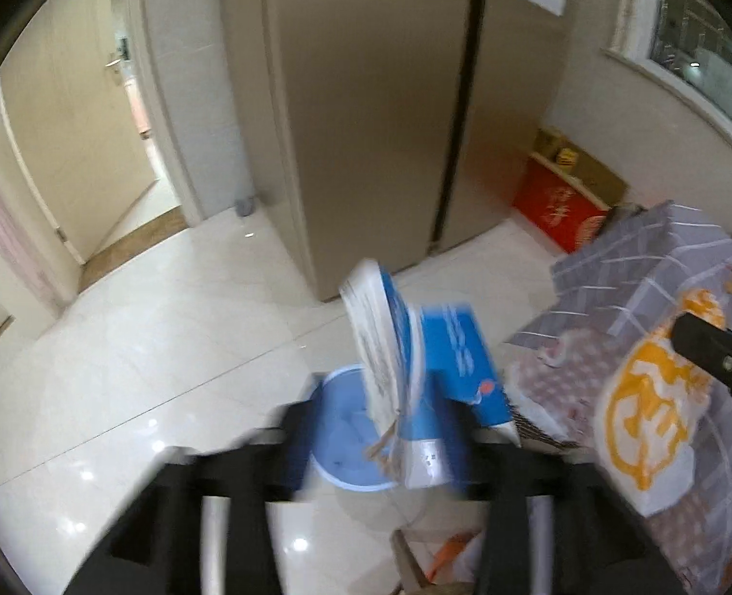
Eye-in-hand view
<question>How far is the round light-blue plastic bin at (x=344, y=437) away from the glossy white tiled floor at (x=155, y=349)?
A) 406 cm
B) 72 cm
C) 128 cm
D) 228 cm</question>
<answer>B)</answer>
<question>How far is the surface at (x=570, y=154) away from the surface at (x=224, y=149)?
A) 149 cm
B) 300 cm</question>
<answer>A)</answer>
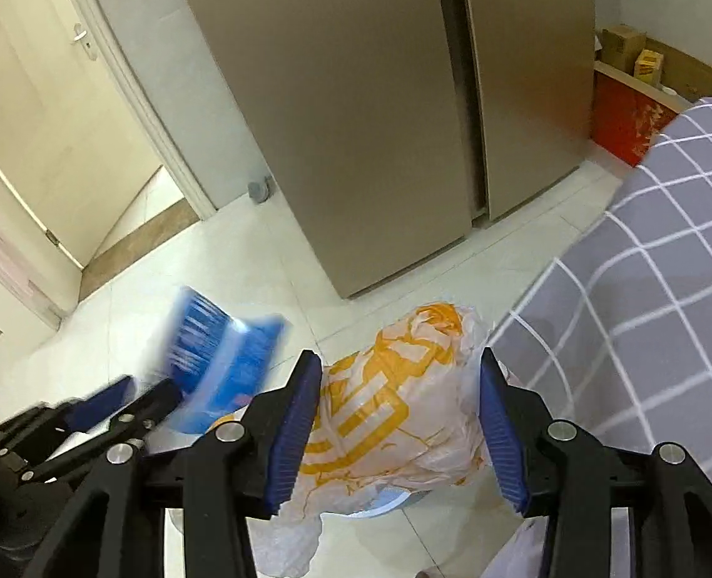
<question>How far is the surface at (x=400, y=395) away from the red carton at (x=627, y=125)?
A) 207 cm
B) 534 cm
C) 333 cm
D) 129 cm</question>
<answer>D)</answer>
<question>How far is the white grid at (x=708, y=313) away from the tall beige double-door refrigerator at (x=364, y=62)?
A) 65 cm
B) 7 cm
C) 30 cm
D) 14 cm</question>
<answer>A)</answer>
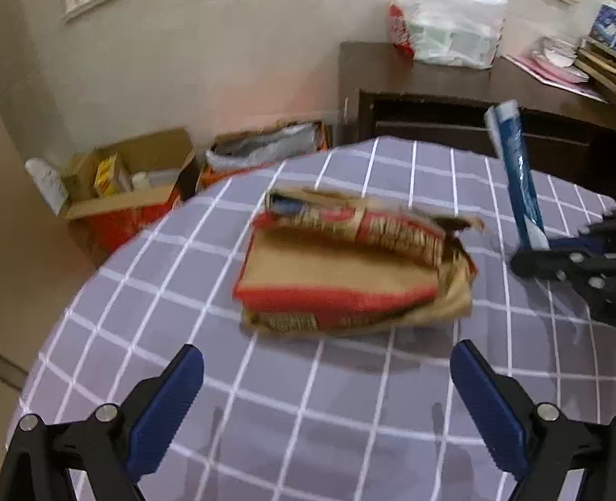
<question>How far is the purple checked cloth at (x=303, y=429) away from the wrapper at (x=518, y=172)?
A) 17 cm
B) 12 cm</question>
<answer>A)</answer>
<question>How far is the dark wooden cabinet at (x=426, y=105) away from the white plastic bag at (x=451, y=23)?
A) 7 cm
B) 13 cm
C) 3 cm
D) 27 cm</question>
<answer>D)</answer>
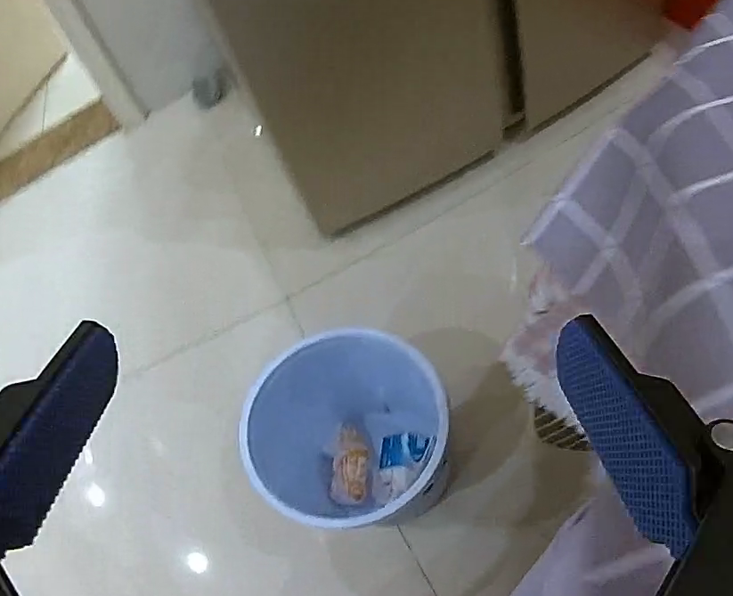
<question>How far is the surface at (x=109, y=477) away from the surface at (x=435, y=109)?
A) 91 cm
B) 132 cm</question>
<answer>A)</answer>
<question>How far is the surface at (x=617, y=227) away from the surface at (x=118, y=200)?
A) 67 cm
B) 94 cm
C) 133 cm</question>
<answer>C)</answer>
